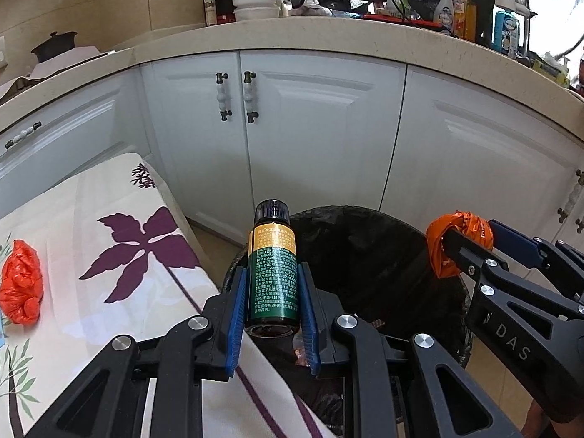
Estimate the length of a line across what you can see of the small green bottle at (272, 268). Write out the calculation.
True span ≈ 2.2 cm
Edge pixels: (248, 267), (296, 269)
Span in the image = sqrt((296 - 248)^2 + (269 - 267)^2) = 48 px
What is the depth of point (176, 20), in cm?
70.5
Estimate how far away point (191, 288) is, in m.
0.171
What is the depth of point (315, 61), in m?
0.402
